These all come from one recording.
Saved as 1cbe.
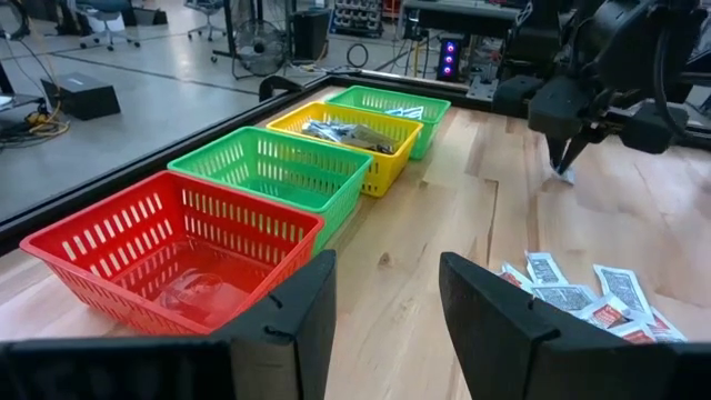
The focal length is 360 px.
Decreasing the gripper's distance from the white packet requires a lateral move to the right.
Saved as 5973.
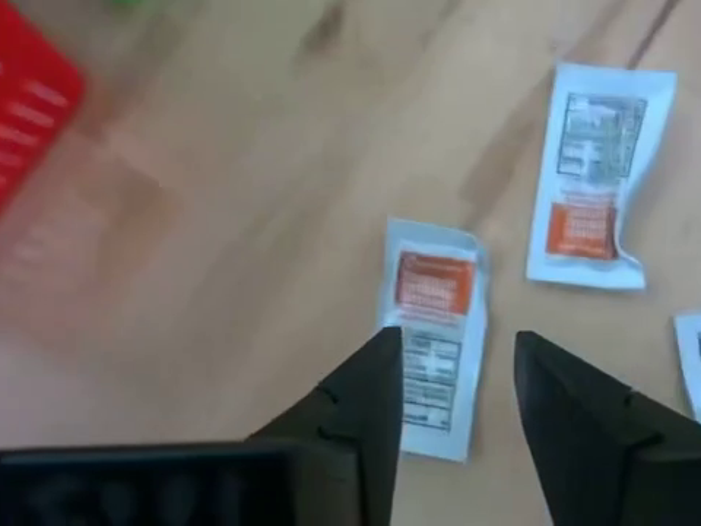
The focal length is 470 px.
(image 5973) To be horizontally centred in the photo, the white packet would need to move left.
